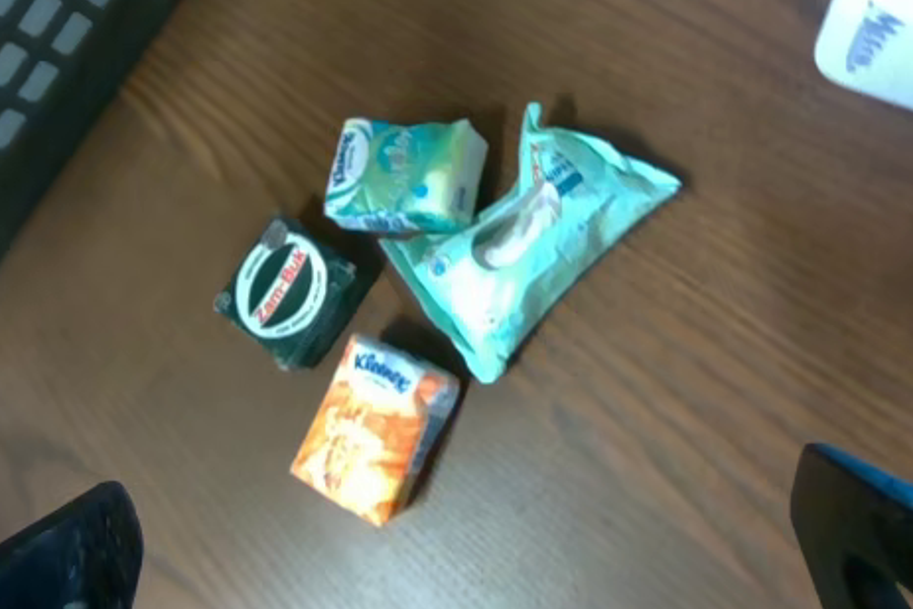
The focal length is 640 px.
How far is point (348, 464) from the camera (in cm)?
28.9
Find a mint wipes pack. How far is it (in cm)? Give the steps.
Pixel: (405, 174)
Endpoints: (332, 174), (478, 177)
Apparent size = sqrt((478 - 332)**2 + (177 - 174)**2) = 146 px
True size ~ 7.2 cm
Distance from the camera = focal length * true size / apparent size = 640 * 7.2 / 146 = 31.6 cm
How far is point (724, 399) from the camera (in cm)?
26.9
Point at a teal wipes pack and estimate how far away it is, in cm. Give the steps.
Pixel: (488, 276)
Endpoints: (431, 319), (601, 141)
Apparent size = sqrt((601 - 431)**2 + (319 - 141)**2) = 246 px
True size ~ 11.1 cm
Distance from the camera = focal length * true size / apparent size = 640 * 11.1 / 246 = 28.9 cm
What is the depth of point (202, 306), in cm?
37.5
